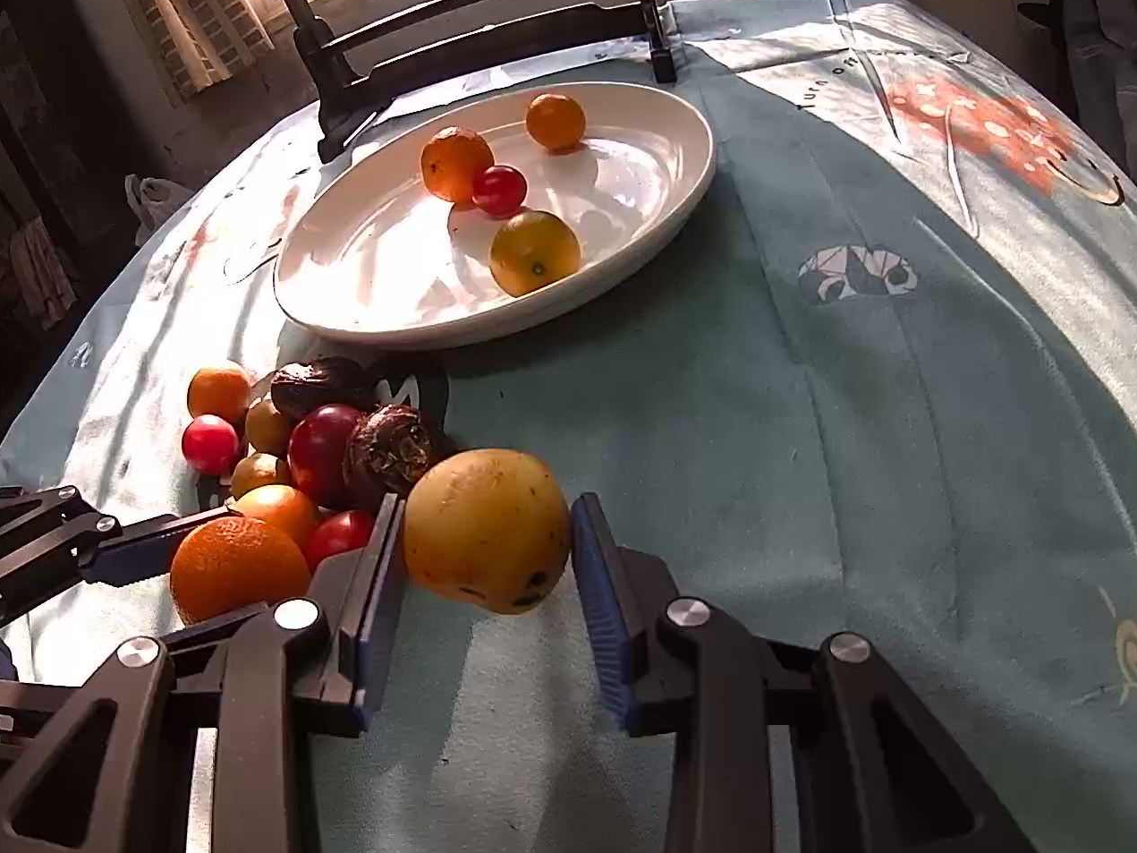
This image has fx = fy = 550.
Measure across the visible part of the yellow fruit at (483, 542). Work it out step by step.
Real span: about 3.5 cm
Edge pixels: (465, 602), (513, 450)
Span in the image = sqrt((513 - 465)^2 + (602 - 450)^2) = 159 px
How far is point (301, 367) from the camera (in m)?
0.23
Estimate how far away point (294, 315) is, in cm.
25.3
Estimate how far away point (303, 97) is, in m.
1.21
